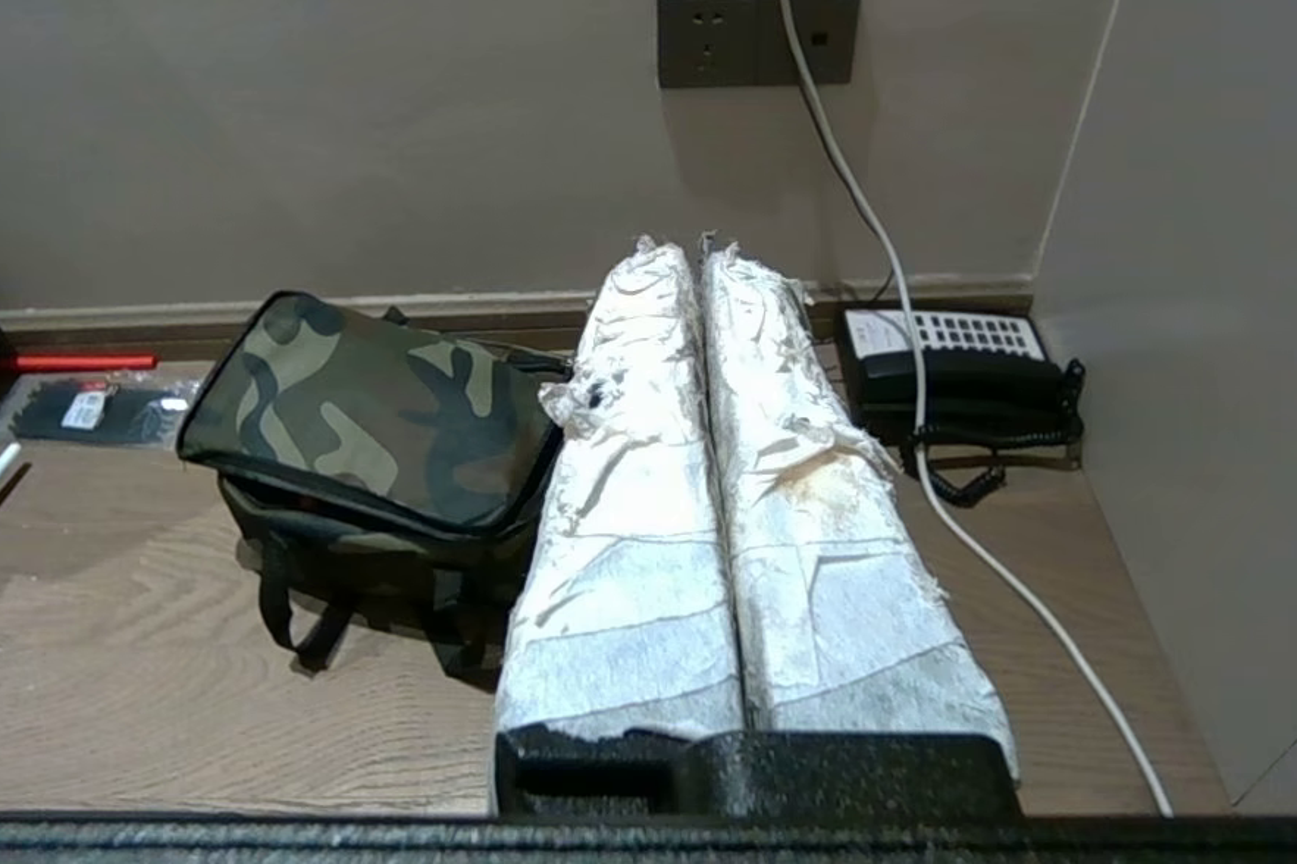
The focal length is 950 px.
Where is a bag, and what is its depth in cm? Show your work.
Location: (376, 425)
Opposite edges: (303, 667), (405, 320)
Size in pixels = √((405 - 303)² + (667 - 320)²) = 362 px
Actual size ≈ 31.8 cm
Distance from the camera = focal length · actual size / size in pixels = 950 · 31.8 / 362 = 83.5 cm
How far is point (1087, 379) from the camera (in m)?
0.93
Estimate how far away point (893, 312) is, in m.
1.04
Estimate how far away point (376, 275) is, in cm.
105.5
